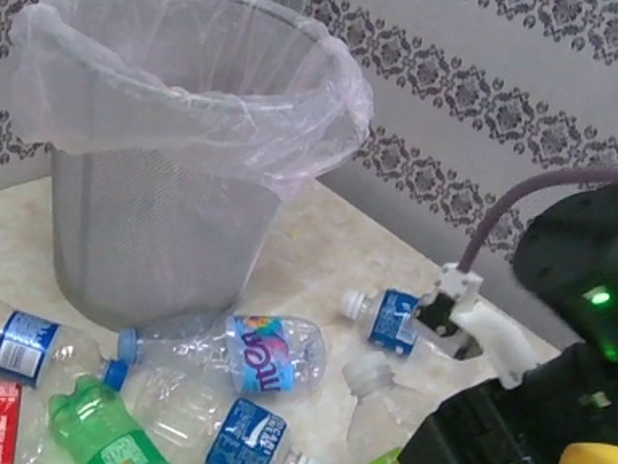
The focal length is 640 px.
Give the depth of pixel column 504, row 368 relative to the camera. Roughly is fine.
approx. 36 centimetres

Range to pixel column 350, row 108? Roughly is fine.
approx. 55 centimetres

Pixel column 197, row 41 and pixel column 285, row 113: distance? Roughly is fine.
approx. 24 centimetres

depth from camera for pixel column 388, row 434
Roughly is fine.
approx. 45 centimetres

